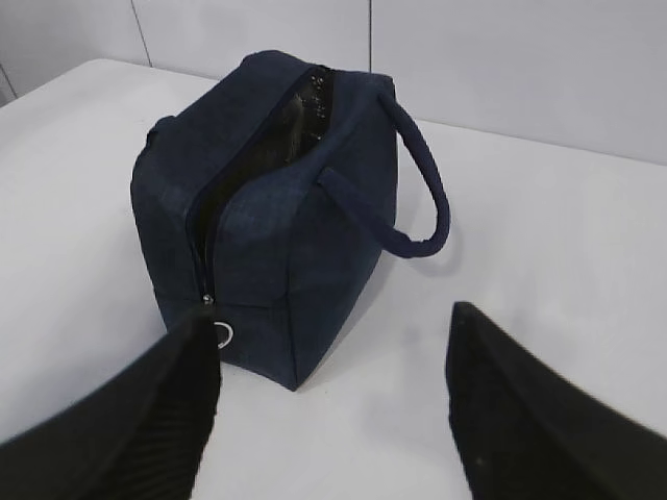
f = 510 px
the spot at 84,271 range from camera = 51.5 cm.
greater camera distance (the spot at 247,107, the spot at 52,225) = The spot at 52,225.
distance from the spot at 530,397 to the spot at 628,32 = 56.4 cm.
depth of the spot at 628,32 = 52.2 cm.
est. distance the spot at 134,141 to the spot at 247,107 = 38.3 cm.
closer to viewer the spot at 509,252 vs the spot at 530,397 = The spot at 530,397.
